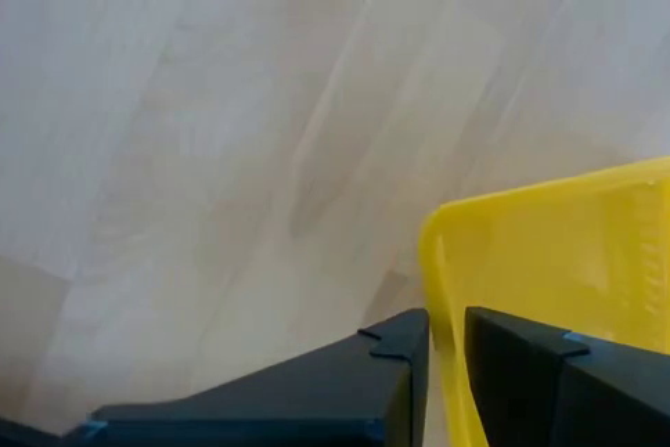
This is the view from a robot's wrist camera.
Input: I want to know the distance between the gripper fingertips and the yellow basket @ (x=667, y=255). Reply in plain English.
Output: Approximately 0.145m.
